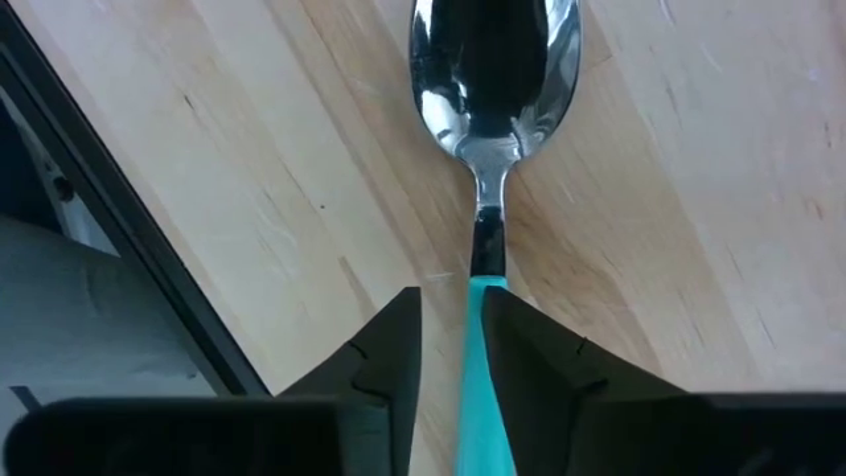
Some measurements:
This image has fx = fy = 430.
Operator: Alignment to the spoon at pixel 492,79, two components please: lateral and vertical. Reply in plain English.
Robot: Correction is 0.2 inches to the right and 2.2 inches up.
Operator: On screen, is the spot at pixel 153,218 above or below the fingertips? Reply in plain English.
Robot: In the picture, the spot at pixel 153,218 is above the fingertips.
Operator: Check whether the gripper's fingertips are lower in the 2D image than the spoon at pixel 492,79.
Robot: Yes.
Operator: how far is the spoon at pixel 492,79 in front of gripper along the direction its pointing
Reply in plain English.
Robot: 0.4 inches.
